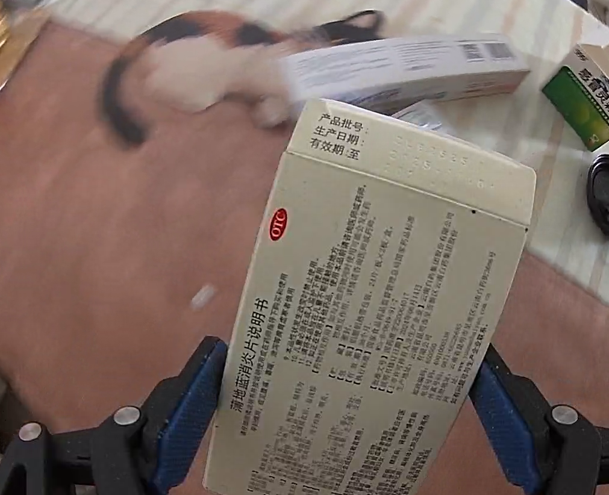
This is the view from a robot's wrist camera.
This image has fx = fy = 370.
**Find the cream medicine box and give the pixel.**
column 376, row 314

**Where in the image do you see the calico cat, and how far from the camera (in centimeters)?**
column 202, row 61, 32.1 cm

